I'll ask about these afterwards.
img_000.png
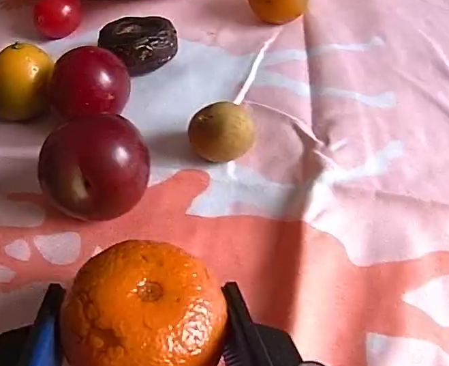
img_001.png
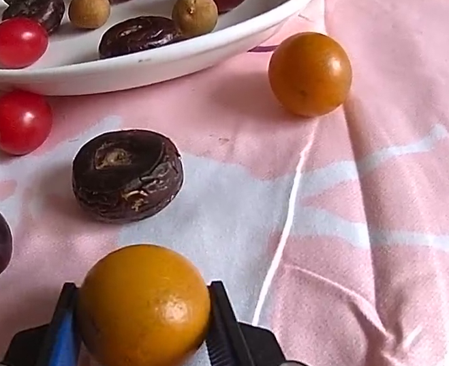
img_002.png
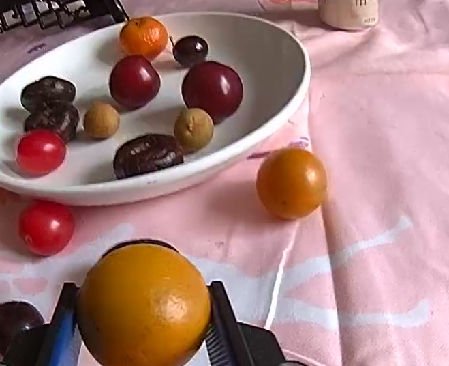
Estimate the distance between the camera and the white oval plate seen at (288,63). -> 29.7 centimeters
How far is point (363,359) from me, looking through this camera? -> 15.5 centimeters
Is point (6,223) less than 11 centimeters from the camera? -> no
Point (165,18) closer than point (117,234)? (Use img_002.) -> no
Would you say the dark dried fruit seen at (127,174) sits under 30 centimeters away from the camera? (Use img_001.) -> yes
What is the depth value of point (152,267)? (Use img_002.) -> 10.4 centimeters
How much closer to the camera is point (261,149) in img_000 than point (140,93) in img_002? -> 12.1 centimeters
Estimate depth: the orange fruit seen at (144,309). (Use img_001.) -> 9.7 centimeters
